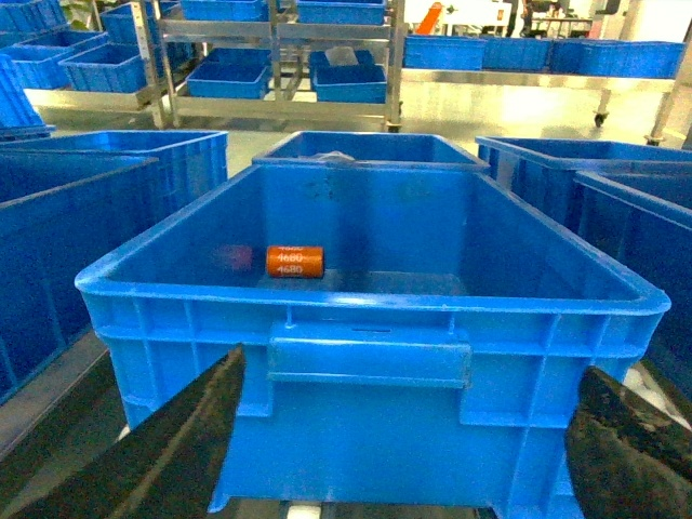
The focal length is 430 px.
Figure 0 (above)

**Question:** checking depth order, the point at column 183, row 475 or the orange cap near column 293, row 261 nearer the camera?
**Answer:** point at column 183, row 475

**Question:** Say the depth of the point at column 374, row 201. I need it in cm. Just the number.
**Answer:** 61.8

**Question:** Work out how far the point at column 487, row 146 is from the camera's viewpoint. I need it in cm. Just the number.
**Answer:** 95.2

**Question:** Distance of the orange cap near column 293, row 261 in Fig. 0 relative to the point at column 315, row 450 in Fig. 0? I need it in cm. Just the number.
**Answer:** 37.2

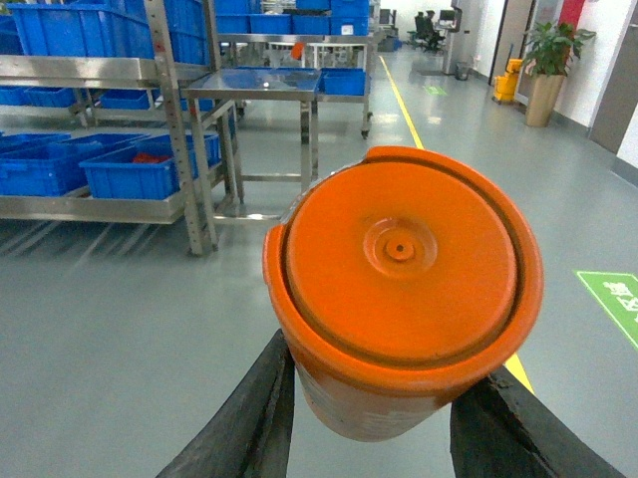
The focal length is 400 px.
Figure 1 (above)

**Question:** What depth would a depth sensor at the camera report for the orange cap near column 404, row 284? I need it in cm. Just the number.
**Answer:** 6.5

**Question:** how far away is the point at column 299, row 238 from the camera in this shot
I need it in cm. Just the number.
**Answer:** 6.8

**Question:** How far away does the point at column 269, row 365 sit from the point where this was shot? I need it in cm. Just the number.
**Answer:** 7.5

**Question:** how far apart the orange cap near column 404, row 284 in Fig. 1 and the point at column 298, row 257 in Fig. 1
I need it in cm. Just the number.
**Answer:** 1.8

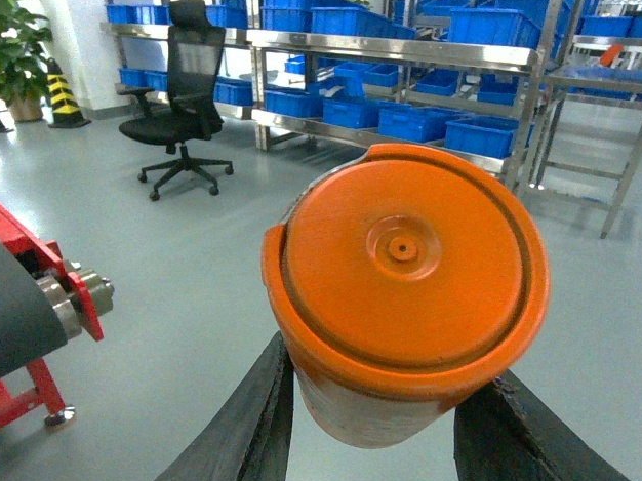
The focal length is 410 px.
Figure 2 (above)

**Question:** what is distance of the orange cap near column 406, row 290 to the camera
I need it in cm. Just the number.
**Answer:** 6.3

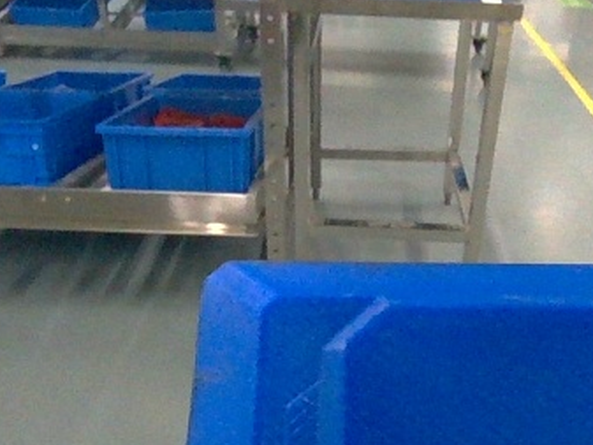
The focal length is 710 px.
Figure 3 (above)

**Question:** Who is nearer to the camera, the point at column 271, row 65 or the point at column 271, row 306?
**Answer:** point at column 271, row 306

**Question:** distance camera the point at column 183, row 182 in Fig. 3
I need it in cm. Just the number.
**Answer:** 171.6

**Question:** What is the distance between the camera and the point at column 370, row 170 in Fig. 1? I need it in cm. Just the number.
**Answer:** 7.2

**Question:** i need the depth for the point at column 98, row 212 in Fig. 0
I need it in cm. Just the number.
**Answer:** 50.3

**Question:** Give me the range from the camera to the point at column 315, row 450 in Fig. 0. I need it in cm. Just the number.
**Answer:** 26.3

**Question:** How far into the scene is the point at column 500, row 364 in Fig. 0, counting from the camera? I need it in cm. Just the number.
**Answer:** 23.4

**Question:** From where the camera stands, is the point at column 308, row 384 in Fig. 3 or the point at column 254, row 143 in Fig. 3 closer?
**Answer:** point at column 308, row 384 in Fig. 3

